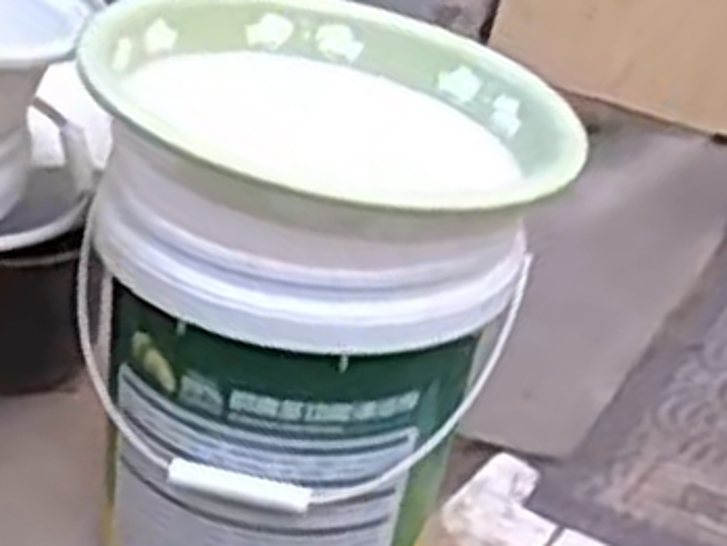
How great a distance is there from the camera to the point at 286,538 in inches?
45.36

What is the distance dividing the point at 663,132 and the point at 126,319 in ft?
4.06

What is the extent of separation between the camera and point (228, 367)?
42.30 inches

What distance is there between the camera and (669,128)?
221.3 centimetres

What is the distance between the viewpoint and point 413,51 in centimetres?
124.6

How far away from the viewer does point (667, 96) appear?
2.32 m

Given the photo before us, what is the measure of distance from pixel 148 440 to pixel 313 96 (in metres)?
0.30

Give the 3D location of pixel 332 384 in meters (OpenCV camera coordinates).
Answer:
(-0.022, 0.078, 1.081)

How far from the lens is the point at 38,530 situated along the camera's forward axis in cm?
130.6

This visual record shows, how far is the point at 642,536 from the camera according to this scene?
1.45m

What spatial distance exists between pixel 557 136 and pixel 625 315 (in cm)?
76.9

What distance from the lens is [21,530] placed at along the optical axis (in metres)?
1.29

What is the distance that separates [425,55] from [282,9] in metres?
0.12

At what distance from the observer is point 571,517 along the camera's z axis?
1465mm

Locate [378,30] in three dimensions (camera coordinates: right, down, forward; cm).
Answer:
(0.9, -19.3, 125.9)

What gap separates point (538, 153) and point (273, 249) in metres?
0.22

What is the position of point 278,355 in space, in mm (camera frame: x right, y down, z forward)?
(-58, 56, 1055)

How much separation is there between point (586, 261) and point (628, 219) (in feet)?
0.36
